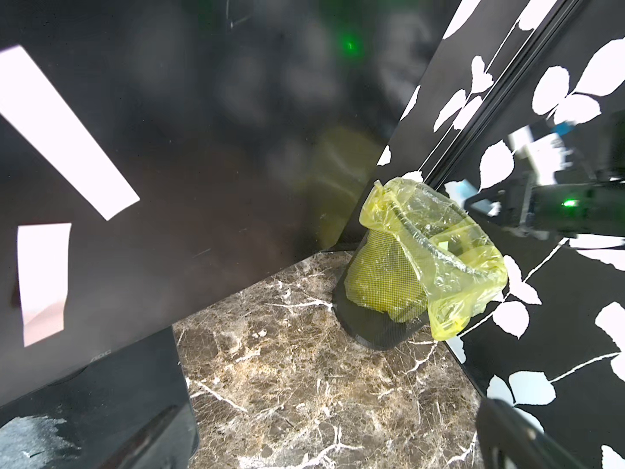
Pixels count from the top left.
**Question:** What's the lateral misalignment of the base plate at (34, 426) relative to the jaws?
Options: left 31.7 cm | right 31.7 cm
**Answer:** left 31.7 cm

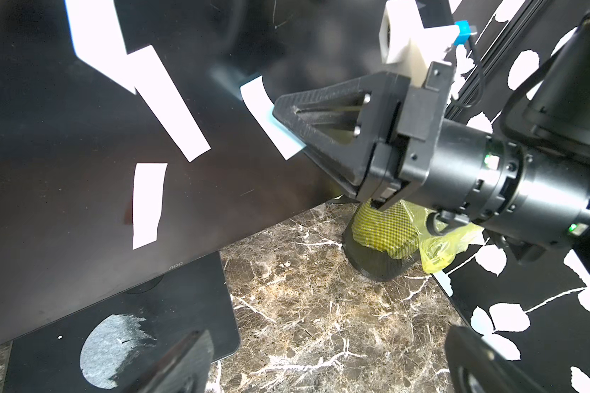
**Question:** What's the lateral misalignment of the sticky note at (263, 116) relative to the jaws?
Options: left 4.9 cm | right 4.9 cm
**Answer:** left 4.9 cm

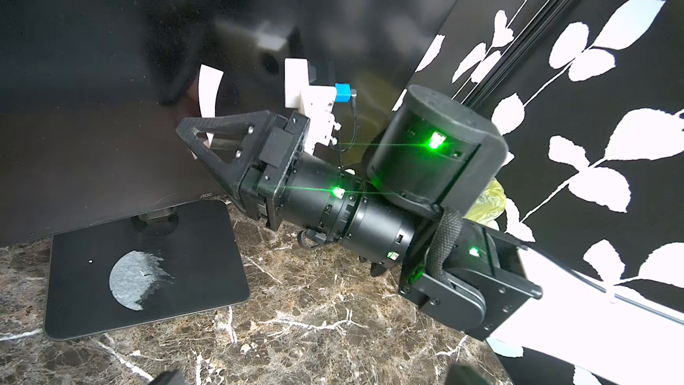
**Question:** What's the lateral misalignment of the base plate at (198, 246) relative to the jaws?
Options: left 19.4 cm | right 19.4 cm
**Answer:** left 19.4 cm

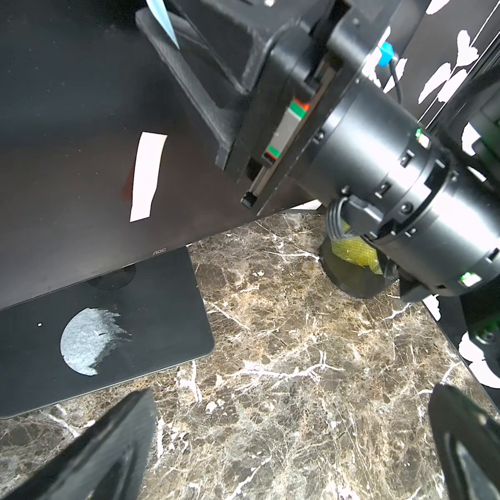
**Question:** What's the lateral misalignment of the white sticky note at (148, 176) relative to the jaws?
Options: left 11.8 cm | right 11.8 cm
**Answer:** left 11.8 cm

